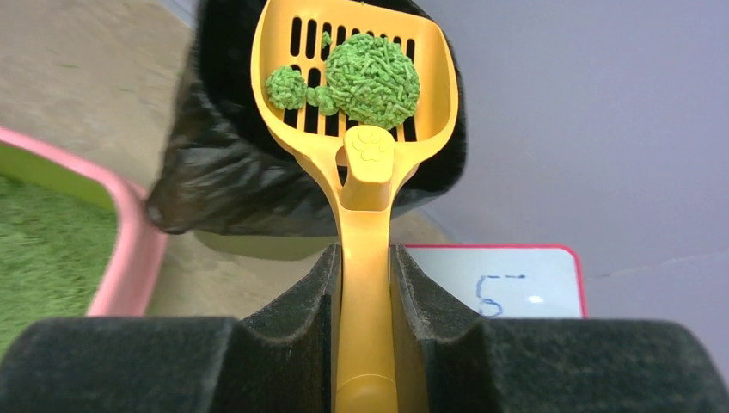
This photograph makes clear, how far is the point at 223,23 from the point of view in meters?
0.31

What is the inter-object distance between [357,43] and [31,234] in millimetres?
405

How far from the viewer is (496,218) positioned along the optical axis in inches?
26.38

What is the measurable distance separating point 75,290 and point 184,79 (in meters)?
0.28

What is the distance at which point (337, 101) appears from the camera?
0.19 m

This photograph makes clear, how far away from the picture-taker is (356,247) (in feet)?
0.45

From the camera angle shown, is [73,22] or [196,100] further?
[73,22]

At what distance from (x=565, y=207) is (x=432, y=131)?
1.586ft

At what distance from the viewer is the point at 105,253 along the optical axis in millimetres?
413

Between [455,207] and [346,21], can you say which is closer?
[346,21]

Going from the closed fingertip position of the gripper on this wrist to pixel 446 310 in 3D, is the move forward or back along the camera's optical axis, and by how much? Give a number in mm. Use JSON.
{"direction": "back", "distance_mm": 67}

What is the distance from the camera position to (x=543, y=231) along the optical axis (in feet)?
2.11

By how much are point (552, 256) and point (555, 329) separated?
52.4cm

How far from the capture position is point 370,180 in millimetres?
132

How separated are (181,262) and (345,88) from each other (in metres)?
0.39

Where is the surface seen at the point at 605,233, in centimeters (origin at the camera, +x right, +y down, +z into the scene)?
(37.1, 3.3, 58.8)

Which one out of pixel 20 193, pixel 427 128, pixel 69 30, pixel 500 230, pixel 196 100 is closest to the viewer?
pixel 427 128

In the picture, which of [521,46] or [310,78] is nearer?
[310,78]

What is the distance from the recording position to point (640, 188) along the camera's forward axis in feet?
1.67

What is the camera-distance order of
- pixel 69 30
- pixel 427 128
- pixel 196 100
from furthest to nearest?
pixel 69 30, pixel 196 100, pixel 427 128

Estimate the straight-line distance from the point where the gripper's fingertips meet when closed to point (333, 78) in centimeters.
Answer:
9.4

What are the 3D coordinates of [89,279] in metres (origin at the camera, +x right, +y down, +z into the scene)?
(-0.303, 0.071, 0.396)

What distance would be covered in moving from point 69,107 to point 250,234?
0.37 m

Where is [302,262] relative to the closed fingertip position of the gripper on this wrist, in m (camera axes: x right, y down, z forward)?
(-0.101, 0.059, 0.403)

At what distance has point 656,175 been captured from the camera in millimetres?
486

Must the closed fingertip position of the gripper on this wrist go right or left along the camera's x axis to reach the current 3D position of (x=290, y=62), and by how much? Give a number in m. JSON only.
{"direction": "left", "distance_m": 0.041}

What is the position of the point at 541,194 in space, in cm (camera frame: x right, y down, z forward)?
(26.8, -2.8, 58.9)
